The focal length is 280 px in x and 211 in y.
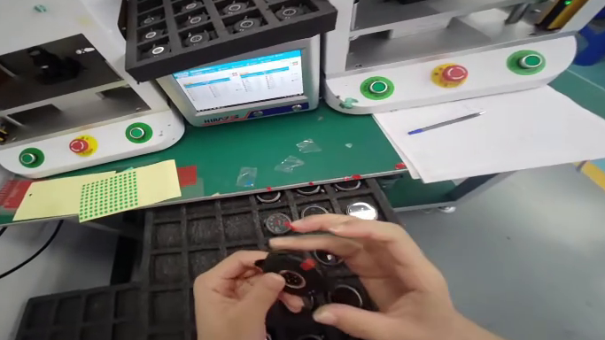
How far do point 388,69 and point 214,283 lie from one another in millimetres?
533

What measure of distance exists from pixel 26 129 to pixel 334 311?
2.378 feet

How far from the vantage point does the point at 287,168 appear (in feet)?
1.754

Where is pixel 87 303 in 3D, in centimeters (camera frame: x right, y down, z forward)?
(-45.9, 38.3, 59.5)

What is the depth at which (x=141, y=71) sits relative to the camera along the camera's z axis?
34.3 cm

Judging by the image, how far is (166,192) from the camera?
0.507 metres

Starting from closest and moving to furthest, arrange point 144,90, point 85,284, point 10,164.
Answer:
1. point 144,90
2. point 10,164
3. point 85,284

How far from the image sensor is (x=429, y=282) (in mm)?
214

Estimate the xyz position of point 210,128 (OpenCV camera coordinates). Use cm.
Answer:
(-19.5, -11.6, 58.3)

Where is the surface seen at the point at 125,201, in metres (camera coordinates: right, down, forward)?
(-0.334, 0.087, 0.503)

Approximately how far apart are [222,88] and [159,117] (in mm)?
161

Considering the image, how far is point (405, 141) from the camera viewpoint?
56.3 cm

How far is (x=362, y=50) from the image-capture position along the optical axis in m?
0.558

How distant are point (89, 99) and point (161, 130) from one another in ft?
0.686

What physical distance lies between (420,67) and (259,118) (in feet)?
1.059

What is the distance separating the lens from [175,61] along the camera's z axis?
34.7cm

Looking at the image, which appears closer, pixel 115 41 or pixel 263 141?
pixel 115 41

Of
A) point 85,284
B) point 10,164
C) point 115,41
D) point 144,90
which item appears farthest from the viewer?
point 85,284

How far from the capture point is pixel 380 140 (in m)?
0.565

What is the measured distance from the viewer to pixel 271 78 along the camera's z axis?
18.68 inches

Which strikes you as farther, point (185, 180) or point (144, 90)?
point (185, 180)

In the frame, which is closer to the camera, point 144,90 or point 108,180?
point 144,90

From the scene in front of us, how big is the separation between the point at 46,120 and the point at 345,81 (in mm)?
674
